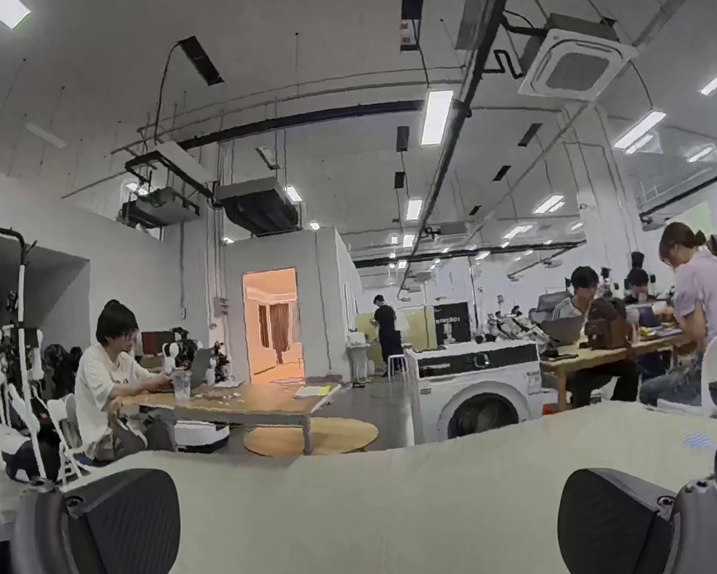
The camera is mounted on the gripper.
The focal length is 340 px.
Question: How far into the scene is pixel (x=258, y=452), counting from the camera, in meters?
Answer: Close to 1.526 m.

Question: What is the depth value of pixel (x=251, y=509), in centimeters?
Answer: I'd say 68.5 cm.

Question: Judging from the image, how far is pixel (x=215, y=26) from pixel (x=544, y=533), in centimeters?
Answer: approx 562.8 cm

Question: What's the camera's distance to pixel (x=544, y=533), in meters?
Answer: Somewhere near 0.444 m.

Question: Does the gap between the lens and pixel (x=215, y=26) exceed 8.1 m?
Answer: no

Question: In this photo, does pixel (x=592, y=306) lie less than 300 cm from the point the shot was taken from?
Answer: yes

